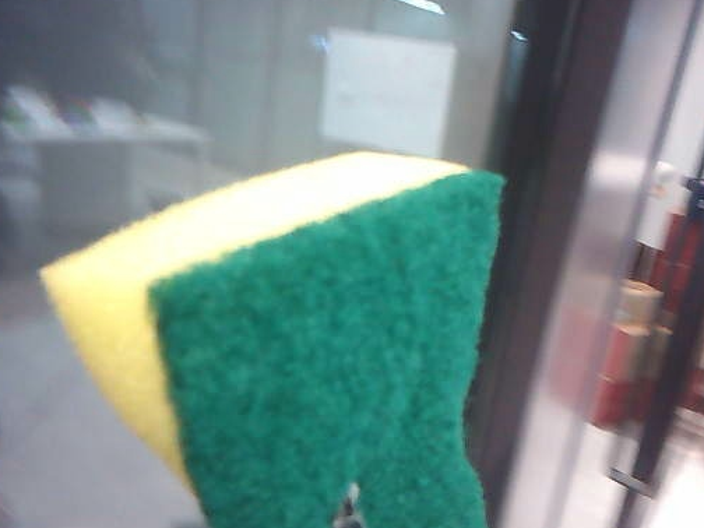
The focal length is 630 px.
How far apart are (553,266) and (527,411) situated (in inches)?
5.73

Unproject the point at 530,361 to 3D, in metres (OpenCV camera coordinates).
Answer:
(0.167, 0.091, 0.591)

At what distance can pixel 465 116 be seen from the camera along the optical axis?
519 millimetres

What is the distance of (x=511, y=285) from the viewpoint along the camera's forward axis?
1.923 feet

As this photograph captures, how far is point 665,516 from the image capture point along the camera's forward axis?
87.91 inches

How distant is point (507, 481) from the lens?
2.055 ft

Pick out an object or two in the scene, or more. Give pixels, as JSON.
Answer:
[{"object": "sponge", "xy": [331, 384]}]

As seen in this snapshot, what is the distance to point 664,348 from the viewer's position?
63.32 inches

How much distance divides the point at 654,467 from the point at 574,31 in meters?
1.495

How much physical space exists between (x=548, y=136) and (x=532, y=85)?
0.148ft

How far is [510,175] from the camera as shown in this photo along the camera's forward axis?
0.572m

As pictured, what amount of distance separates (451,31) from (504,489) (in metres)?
0.436

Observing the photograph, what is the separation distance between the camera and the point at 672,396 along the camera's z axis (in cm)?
162.2

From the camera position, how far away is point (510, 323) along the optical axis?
23.38 inches

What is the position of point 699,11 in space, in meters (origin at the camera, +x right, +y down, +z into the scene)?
(0.369, -0.268, 0.664)
